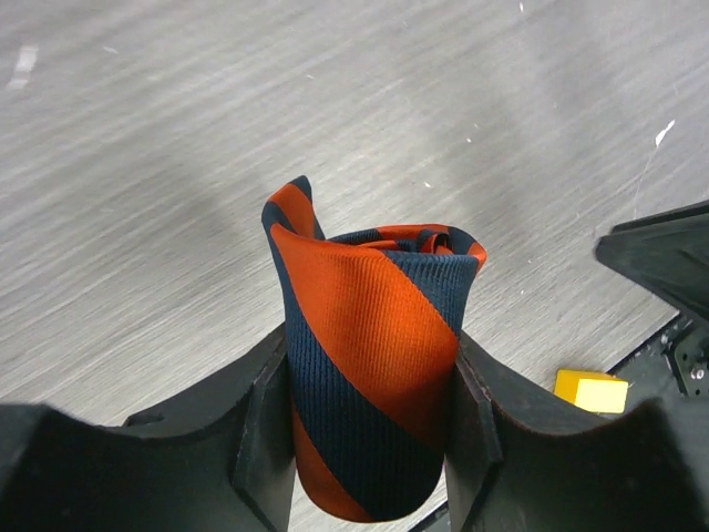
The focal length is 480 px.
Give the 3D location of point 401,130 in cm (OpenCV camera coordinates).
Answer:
(3.2, -9.0, 31.7)

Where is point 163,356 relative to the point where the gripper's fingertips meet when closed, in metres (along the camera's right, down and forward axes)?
(-0.116, 0.035, 0.137)

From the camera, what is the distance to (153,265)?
280 mm

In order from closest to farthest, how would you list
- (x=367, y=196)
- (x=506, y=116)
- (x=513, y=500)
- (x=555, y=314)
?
(x=513, y=500), (x=367, y=196), (x=506, y=116), (x=555, y=314)

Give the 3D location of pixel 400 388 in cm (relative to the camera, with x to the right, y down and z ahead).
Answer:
(1.0, 2.7, 10.5)

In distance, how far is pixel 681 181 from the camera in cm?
39.7

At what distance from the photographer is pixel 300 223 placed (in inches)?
5.31

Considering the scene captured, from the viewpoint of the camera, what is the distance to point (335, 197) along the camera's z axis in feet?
1.010

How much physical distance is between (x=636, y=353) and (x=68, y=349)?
1.399 ft

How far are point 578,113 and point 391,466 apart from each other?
33.9cm

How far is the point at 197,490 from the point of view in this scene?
62mm

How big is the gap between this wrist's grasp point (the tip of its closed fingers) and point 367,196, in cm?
17.7

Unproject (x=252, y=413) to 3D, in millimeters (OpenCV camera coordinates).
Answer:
(-18, 27, 88)

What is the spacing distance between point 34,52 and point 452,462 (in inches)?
11.09

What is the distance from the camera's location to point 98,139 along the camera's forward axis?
0.265m

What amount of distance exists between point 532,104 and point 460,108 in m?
0.061

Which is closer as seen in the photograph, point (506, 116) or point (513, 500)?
point (513, 500)

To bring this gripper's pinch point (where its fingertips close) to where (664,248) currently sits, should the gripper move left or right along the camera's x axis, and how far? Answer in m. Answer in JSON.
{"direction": "right", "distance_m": 0.136}

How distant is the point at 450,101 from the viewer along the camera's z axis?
1.067ft

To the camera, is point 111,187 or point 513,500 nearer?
point 513,500

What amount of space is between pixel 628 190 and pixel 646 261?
7.81 inches

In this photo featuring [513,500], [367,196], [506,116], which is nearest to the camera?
[513,500]

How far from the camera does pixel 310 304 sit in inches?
4.15

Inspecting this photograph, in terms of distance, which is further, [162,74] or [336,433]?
[162,74]

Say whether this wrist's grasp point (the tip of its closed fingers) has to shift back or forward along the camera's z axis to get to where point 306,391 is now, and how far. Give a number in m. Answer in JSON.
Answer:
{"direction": "back", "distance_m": 0.038}

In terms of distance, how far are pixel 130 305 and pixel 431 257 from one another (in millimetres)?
230

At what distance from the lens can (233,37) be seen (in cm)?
28.0
